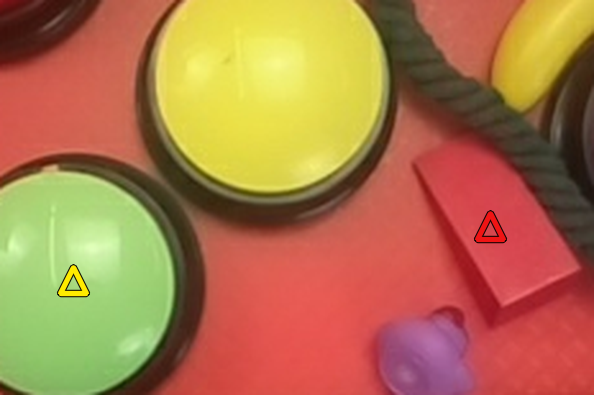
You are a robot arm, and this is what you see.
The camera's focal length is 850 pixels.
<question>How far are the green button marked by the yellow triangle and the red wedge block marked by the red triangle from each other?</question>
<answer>about 136 millimeters</answer>
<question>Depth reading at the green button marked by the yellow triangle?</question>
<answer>about 257 millimeters</answer>
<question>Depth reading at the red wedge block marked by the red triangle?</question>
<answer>about 278 millimeters</answer>
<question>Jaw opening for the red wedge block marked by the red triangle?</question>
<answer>about 30 millimeters</answer>
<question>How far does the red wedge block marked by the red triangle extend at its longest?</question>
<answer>about 59 millimeters</answer>
